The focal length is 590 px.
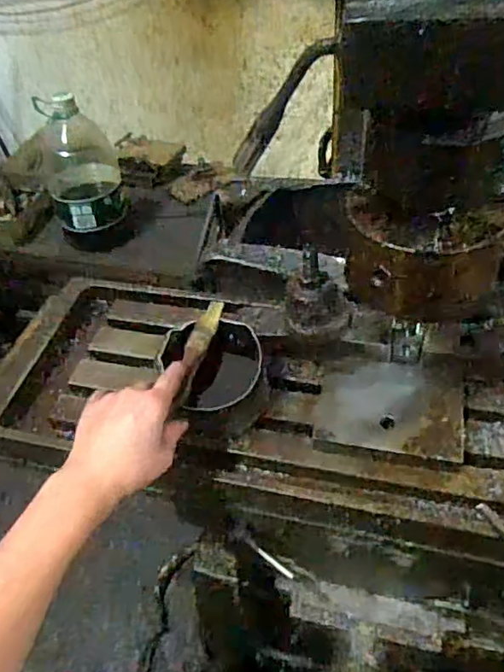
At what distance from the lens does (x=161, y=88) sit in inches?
71.57

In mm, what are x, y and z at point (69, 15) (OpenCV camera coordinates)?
(-542, -953, 1732)

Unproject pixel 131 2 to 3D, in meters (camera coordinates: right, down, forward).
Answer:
(-0.344, -0.958, 1.674)

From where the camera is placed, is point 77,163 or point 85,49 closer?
point 77,163

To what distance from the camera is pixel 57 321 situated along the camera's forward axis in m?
0.695

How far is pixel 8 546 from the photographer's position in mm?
387

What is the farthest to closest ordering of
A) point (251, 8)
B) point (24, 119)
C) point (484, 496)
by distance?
point (24, 119)
point (251, 8)
point (484, 496)

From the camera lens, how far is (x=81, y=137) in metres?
1.378

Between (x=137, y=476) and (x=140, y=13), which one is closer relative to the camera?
(x=137, y=476)

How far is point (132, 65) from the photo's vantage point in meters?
1.807

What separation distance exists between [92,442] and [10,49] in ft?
6.225

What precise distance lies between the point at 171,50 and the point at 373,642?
1630 millimetres

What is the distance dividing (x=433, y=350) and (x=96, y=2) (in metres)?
1.612

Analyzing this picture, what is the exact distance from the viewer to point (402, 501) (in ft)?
1.722

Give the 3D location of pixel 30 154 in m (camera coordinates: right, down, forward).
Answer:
(-0.711, -0.581, 1.872)

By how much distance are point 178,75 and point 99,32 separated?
0.899 feet

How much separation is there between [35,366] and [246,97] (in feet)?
4.335

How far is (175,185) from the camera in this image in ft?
5.284

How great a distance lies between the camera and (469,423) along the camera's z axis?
1.804ft

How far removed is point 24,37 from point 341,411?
72.69 inches

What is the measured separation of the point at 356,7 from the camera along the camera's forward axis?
32.0 cm

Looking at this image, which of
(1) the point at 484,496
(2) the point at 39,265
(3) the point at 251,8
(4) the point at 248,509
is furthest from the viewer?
(2) the point at 39,265

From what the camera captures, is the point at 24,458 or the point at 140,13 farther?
the point at 140,13
